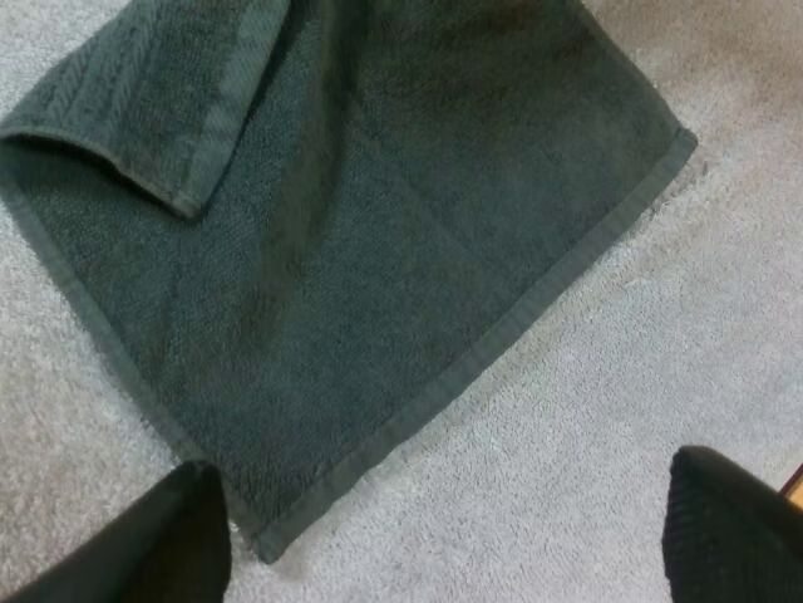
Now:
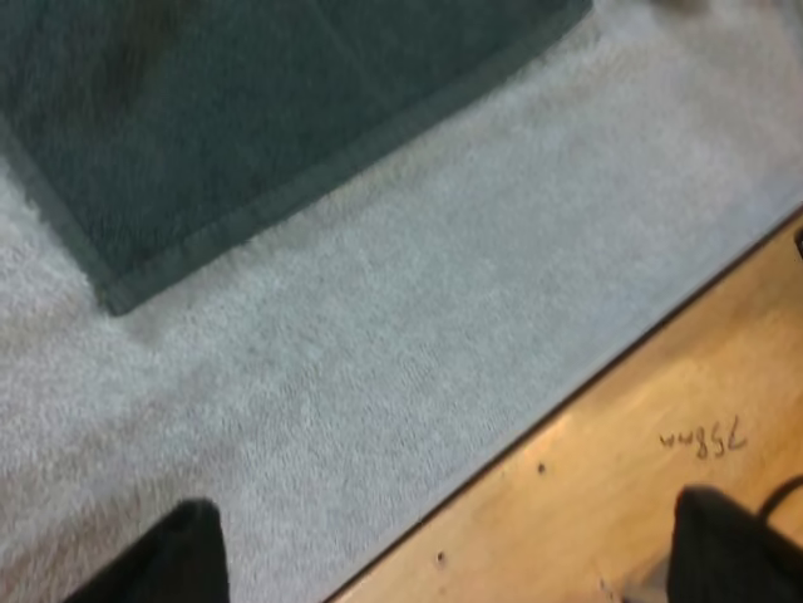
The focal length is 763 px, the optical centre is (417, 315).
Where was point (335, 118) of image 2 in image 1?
[454, 316]
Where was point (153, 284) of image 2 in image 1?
[303, 521]
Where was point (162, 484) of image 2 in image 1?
out of view
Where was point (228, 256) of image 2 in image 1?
[366, 475]
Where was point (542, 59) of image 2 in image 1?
[652, 208]
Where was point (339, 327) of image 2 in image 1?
[482, 527]
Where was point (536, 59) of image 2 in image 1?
[646, 210]
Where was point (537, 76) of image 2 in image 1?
[647, 224]
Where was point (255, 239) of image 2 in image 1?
[391, 453]
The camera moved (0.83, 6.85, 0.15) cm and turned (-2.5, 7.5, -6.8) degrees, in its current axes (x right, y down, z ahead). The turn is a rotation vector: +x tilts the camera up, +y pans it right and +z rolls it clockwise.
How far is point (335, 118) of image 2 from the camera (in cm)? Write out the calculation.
In image 1: (454, 316)
Lens distortion: small
With the camera's turn undone = (454, 316) rotated by (2.5, -7.5, 6.8) degrees = (356, 281)
Disparity in y = 281 - 118 = 163 px
Pixels from centre = 281 - 315 = -34 px
Depth = (focal length * move down - pixels from centre * move ahead) / disparity = (763 * 6.85 - (-34) * 0.15) / 163 = (5226.55 - (-5.1)) / 163 = 5231.65 / 163 = 32.1 cm
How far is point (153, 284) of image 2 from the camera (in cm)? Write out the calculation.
In image 1: (303, 521)
Lens distortion: small
With the camera's turn undone = (303, 521) rotated by (2.5, -7.5, 6.8) degrees = (178, 470)
Disparity in y = 470 - 284 = 186 px
Pixels from centre = 470 - 315 = 155 px
Depth = (focal length * move down - pixels from centre * move ahead) / disparity = (763 * 6.85 - 155 * 0.15) / 186 = (5226.55 - 23.25) / 186 = 5203.3 / 186 = 28.0 cm
